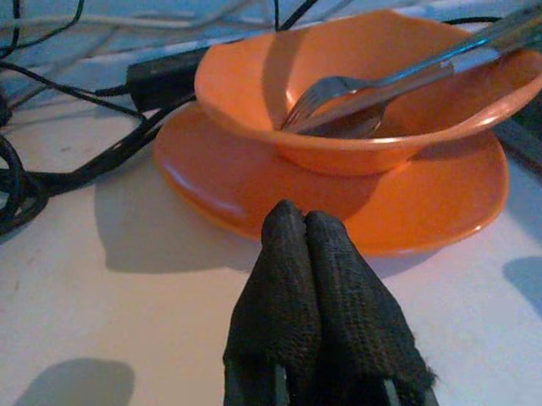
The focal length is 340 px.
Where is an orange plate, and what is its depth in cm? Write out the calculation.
Location: (437, 199)
Edge pixels: (160, 168), (505, 200)
Size in the image = √((505 - 160)² + (200 - 168)²) = 346 px
Real size ≈ 19.5 cm
Depth = focal length × real size / size in the image = 340 × 19.5 / 346 = 19.2 cm
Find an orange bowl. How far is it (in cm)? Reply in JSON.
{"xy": [251, 80], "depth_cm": 24.6}
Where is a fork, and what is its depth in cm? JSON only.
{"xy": [330, 88], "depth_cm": 22.7}
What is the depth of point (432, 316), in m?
0.15
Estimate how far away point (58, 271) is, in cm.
18.9
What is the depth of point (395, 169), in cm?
21.5
